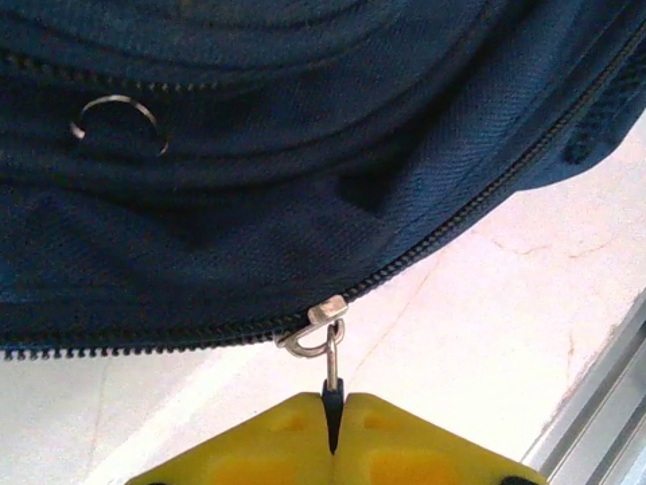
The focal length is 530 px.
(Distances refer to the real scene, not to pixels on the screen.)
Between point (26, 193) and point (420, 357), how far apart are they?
13.4 cm

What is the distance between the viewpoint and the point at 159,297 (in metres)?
0.11

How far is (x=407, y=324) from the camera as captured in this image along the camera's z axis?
18.2 cm

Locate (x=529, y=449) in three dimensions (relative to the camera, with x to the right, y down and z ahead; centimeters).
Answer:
(8.5, 8.4, 21.7)

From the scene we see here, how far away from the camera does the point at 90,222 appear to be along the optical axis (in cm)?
10.5

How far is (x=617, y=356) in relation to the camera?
241mm

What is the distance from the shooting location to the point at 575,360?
22.6cm

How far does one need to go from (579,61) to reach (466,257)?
7.7 cm

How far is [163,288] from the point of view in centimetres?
10.7

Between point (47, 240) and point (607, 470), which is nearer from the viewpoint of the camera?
point (47, 240)

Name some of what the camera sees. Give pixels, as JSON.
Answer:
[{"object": "backpack", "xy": [302, 66]}, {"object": "small metal ring", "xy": [119, 121]}]

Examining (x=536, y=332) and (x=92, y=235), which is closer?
(x=92, y=235)

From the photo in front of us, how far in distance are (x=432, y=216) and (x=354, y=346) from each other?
6.2cm

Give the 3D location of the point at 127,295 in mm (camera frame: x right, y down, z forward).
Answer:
(-39, 11, 106)

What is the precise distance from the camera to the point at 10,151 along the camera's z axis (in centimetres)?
10.1

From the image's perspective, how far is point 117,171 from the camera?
0.356 feet

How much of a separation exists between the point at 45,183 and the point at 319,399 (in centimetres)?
6.8

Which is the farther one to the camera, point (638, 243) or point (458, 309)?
point (638, 243)
